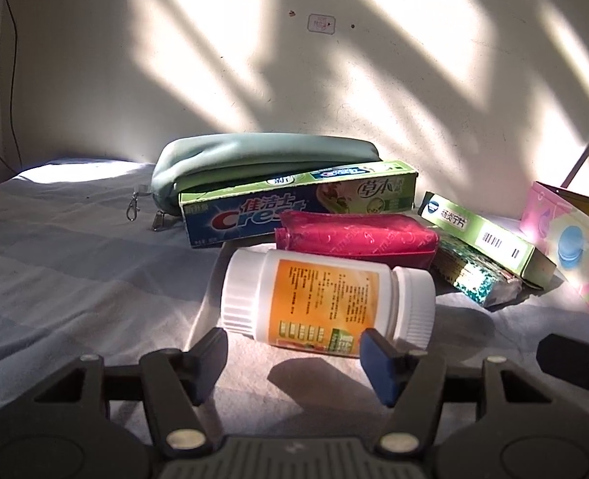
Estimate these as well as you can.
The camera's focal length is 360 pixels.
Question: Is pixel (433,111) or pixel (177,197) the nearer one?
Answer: pixel (177,197)

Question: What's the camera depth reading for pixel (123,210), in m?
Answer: around 0.336 metres

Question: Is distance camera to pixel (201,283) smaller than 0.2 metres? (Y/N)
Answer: N

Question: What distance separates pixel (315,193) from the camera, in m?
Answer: around 0.286 metres

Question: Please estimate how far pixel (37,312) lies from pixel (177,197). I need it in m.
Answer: around 0.144 metres

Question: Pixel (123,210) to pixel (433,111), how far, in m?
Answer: around 0.391 metres

